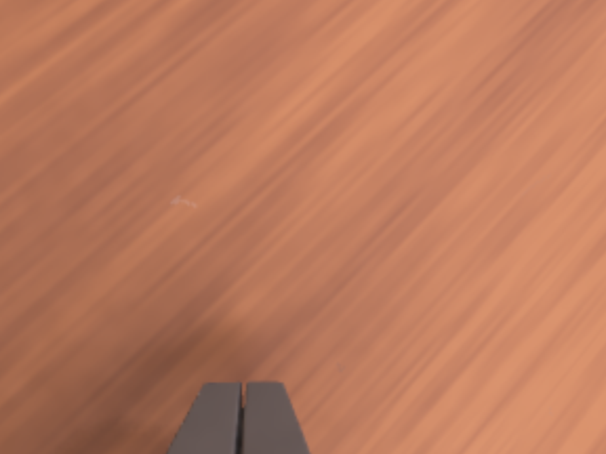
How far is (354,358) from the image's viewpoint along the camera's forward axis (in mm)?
158

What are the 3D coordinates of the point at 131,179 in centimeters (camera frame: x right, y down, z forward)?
(-3.8, -1.1, 14.0)

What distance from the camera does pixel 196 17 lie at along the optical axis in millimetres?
144

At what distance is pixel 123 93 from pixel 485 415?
0.406ft

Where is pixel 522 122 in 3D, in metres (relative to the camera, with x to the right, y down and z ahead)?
(0.061, -0.029, 0.174)

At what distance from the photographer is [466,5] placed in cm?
16.8

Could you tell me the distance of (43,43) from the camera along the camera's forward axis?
0.133 metres

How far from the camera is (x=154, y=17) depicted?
0.141 meters

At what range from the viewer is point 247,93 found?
0.148 m

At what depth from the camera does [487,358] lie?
171 mm

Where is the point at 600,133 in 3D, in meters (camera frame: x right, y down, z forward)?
(0.087, -0.027, 0.183)

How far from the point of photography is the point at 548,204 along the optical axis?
0.580ft

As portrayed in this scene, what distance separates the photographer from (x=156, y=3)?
141 millimetres
